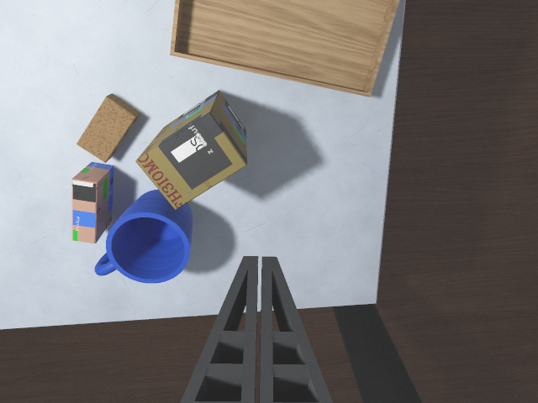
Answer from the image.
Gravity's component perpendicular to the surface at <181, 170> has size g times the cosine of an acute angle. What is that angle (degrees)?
0

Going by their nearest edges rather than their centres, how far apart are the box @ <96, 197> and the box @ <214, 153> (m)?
0.062

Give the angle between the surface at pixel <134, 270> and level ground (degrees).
86

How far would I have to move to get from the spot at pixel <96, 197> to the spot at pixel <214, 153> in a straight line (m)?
0.133

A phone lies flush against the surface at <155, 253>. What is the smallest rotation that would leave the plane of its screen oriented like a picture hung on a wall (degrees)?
6

